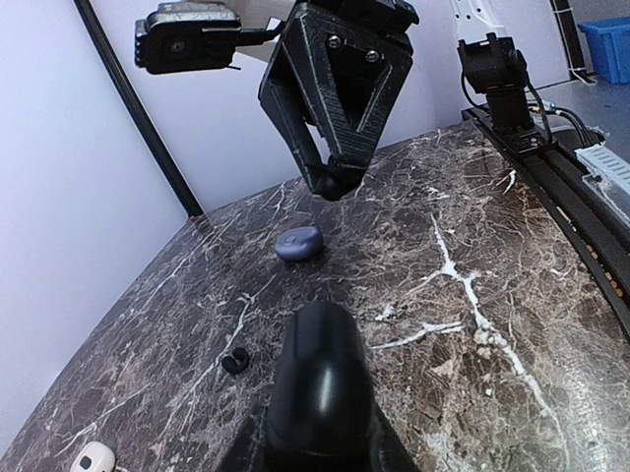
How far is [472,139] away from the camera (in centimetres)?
48.5

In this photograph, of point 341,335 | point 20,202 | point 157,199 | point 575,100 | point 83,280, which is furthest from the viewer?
point 157,199

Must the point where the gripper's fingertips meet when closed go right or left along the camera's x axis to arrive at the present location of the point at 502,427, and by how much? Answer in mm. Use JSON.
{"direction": "right", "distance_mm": 106}

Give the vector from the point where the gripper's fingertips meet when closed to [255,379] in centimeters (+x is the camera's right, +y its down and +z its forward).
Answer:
(-4.6, 6.6, 17.6)

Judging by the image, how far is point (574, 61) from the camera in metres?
0.49

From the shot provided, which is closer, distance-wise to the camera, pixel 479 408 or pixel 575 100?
pixel 479 408

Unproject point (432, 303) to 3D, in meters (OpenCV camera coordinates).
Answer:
(0.100, 0.052, 0.253)

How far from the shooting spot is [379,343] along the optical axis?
0.802 ft

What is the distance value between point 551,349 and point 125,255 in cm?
75.0

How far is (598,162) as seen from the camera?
10.79 inches

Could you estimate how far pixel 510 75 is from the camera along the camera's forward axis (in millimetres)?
352

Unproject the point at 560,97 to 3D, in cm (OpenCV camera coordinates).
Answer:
(46.3, -25.5, 46.0)

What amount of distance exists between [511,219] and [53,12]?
1032 mm

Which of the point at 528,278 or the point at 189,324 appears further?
the point at 189,324

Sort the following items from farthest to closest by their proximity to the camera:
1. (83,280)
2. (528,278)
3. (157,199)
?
(157,199) > (83,280) > (528,278)

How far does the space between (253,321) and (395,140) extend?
0.53 meters

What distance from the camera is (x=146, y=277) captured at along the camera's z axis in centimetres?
61.9

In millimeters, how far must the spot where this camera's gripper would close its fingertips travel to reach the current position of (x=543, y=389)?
150

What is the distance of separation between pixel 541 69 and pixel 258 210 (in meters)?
0.67

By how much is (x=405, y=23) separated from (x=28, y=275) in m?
0.65

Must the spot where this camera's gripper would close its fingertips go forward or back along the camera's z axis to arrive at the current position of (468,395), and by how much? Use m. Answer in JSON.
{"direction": "forward", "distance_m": 0.081}

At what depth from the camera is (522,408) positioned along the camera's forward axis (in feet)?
0.48

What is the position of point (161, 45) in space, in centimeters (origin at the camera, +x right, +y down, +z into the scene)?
(-7.2, -9.5, 13.8)

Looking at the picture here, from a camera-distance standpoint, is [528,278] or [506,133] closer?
[528,278]

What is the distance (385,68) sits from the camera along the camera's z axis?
15.2 cm

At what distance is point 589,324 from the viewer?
161 millimetres

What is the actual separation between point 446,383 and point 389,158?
446 millimetres
